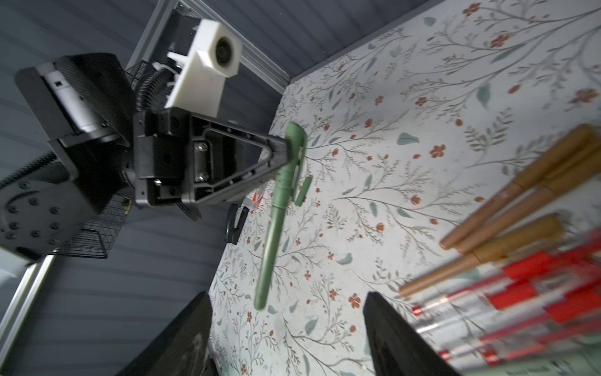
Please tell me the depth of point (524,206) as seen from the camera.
0.173 m

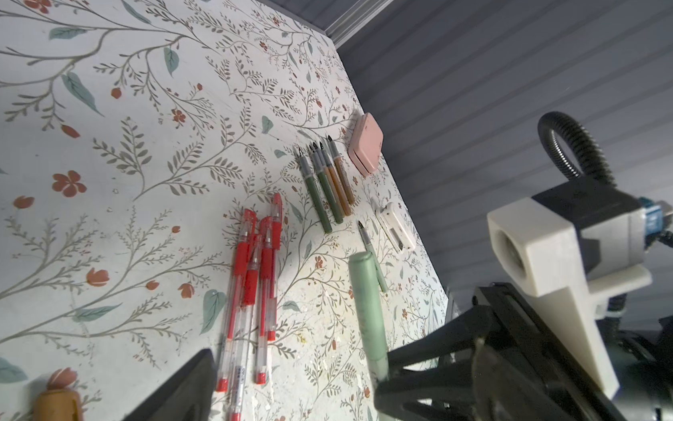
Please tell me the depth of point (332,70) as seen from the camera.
0.602 m

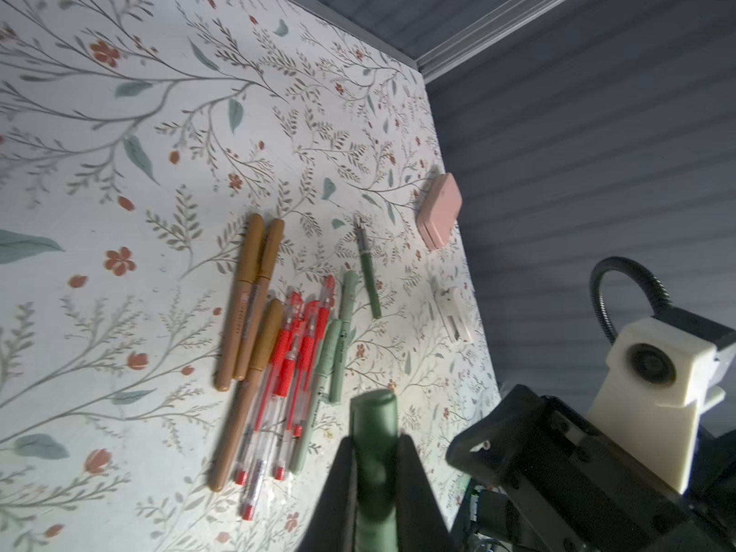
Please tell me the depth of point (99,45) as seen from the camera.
0.206 m

